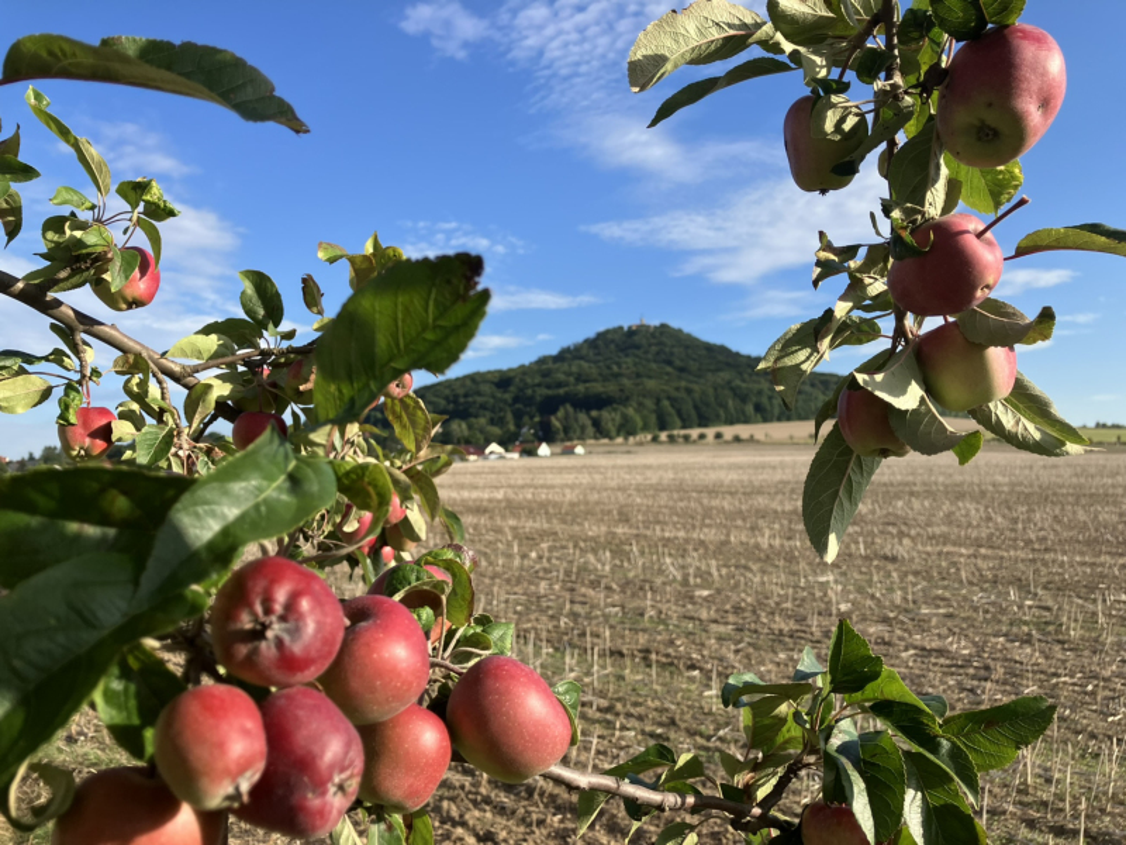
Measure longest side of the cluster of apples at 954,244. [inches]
It comes to about 8.2 in.
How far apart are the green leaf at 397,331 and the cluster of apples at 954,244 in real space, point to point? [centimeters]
Around 27.3 cm, point to point.
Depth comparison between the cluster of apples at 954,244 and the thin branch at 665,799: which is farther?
That's the thin branch.
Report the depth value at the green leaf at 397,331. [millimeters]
371 mm, roughly.
